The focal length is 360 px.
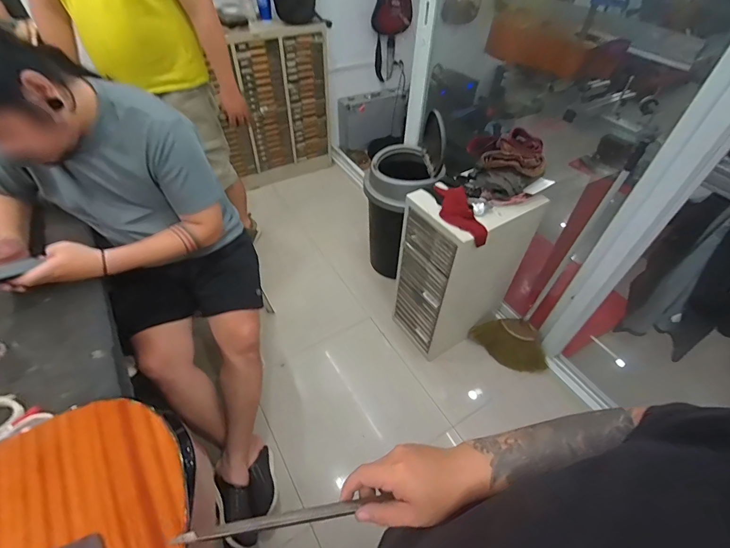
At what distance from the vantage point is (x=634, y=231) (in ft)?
3.611

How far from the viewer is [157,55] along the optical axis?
1.309 metres

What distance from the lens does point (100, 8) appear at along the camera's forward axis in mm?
1200

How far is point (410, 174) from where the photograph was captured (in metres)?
1.578

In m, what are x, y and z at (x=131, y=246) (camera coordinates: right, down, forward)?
(-0.587, -0.068, 0.903)

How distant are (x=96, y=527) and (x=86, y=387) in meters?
0.333

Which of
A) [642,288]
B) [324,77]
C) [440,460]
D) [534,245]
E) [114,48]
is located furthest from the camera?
[324,77]

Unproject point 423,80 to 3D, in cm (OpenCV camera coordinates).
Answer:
(26.3, -86.7, 160.4)

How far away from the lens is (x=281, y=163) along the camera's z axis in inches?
97.75

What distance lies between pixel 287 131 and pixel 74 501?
227.8 centimetres

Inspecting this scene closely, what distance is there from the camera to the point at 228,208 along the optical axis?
48.85 inches

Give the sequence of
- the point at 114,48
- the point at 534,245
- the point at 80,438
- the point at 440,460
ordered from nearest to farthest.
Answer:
the point at 440,460
the point at 80,438
the point at 114,48
the point at 534,245

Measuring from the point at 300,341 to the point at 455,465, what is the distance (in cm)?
144.6

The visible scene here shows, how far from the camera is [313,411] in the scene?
1.524m

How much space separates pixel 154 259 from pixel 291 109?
168.8 cm

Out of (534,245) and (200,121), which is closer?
(200,121)

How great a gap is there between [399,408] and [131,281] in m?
1.103

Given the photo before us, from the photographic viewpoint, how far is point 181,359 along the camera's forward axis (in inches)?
42.90

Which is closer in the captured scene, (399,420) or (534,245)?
(399,420)

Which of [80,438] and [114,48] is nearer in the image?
[80,438]

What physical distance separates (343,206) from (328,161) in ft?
1.868

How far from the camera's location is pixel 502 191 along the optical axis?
3.895 feet

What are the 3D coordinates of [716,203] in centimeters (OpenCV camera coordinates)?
(119.1, -23.9, 121.6)
